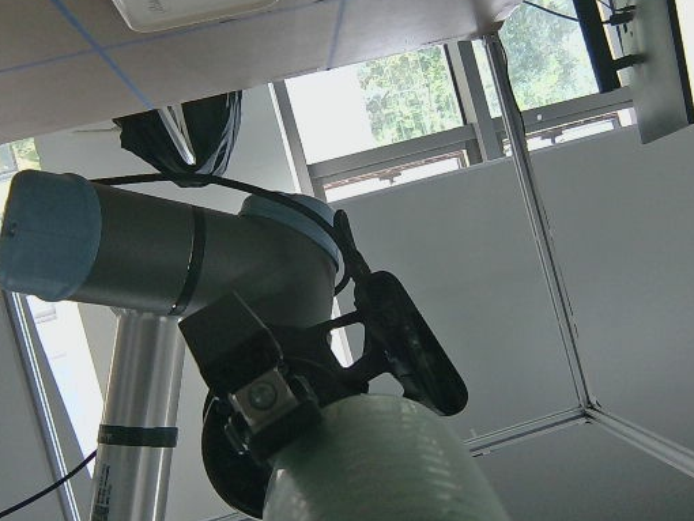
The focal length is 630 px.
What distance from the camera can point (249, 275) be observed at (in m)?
0.42

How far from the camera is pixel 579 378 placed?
1438 millimetres

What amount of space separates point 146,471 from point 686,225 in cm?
229.6

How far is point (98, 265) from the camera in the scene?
15.35 inches

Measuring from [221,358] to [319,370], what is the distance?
144 mm

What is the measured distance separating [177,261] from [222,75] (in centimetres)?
93.4

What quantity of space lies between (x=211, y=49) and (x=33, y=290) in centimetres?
80.9

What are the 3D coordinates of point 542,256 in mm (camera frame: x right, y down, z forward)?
(456, -10, 1466)

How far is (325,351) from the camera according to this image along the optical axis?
35.4 cm

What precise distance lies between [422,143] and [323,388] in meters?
2.57

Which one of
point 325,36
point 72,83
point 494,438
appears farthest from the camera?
point 494,438

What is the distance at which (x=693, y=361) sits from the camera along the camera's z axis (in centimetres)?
242.8

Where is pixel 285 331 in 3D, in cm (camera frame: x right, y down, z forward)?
(-3.5, 4.0, 35.7)

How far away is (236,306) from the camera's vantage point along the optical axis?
21.3cm

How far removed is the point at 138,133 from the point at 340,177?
1040 millimetres

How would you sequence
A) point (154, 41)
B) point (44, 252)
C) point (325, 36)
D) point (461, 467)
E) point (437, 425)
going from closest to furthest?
point (461, 467), point (437, 425), point (44, 252), point (154, 41), point (325, 36)

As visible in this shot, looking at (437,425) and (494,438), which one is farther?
(494,438)

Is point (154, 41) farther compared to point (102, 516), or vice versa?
point (154, 41)

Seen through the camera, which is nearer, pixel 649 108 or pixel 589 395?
pixel 649 108

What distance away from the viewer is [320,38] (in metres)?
1.18

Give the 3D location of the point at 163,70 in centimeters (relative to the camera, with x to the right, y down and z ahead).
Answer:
(-32.9, -34.4, 113.7)

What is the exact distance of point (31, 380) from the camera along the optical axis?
4.331 ft

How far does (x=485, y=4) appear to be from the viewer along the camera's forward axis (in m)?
1.22
